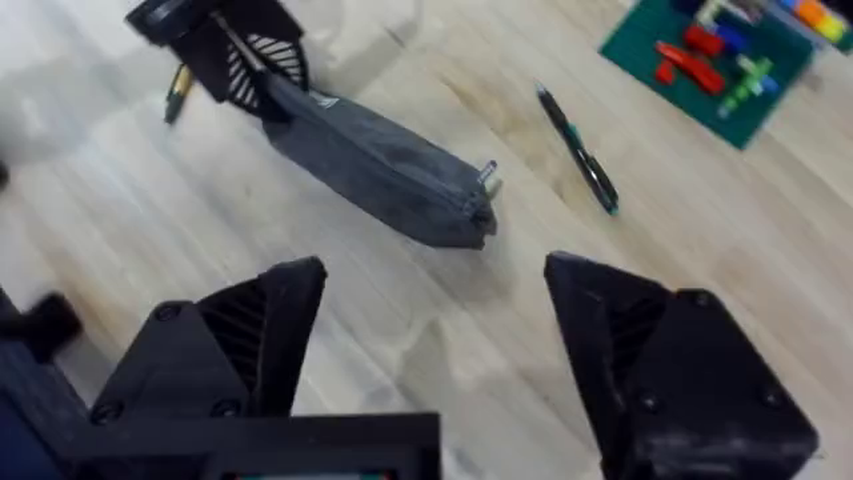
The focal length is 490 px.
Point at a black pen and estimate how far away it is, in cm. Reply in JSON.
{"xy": [588, 164], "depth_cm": 44.8}
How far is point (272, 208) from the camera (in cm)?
46.6
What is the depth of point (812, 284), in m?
0.424
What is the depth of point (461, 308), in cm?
43.9
